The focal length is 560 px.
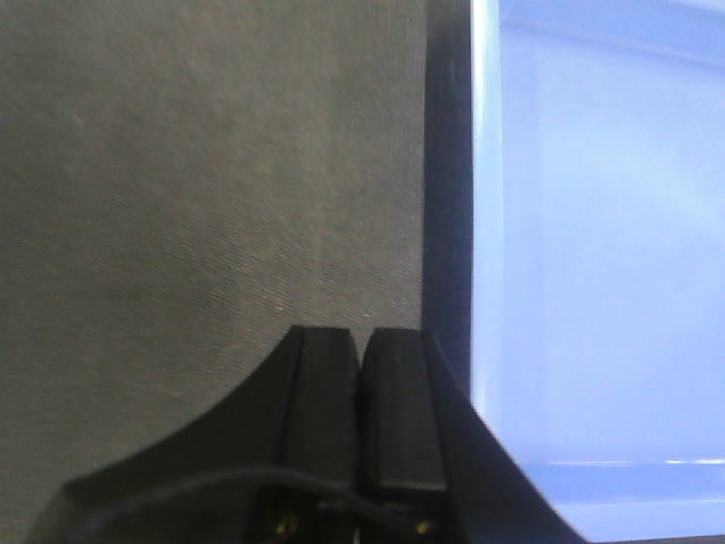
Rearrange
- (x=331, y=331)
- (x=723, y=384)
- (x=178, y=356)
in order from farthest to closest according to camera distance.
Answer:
(x=723, y=384)
(x=178, y=356)
(x=331, y=331)

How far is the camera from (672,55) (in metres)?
0.349

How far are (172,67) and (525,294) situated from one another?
0.700ft

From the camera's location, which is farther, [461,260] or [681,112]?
[681,112]

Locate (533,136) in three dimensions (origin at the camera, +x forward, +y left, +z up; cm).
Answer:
(30.6, -9.3, 7.5)

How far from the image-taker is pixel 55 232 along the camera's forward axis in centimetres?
24.4

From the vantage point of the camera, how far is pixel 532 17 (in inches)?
12.83

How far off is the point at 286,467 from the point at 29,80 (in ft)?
0.866

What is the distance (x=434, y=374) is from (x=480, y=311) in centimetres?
17.1

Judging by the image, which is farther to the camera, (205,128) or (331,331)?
(205,128)

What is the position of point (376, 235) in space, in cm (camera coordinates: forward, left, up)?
(27.2, -0.7, 1.8)

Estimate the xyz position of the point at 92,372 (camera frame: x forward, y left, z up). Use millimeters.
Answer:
(238, 114, -42)

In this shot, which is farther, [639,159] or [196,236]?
[639,159]

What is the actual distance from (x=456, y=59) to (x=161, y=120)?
157mm

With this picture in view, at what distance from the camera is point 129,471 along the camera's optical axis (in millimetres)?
62

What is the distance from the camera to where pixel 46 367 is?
0.234 metres

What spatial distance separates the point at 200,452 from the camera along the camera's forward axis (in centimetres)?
6.8

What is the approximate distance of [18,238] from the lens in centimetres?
24.1

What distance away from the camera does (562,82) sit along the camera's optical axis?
32.9cm

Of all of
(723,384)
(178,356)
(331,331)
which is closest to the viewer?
(331,331)

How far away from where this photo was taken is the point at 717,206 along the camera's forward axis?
319 mm

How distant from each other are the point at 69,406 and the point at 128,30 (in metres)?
0.179

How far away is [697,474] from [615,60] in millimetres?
236
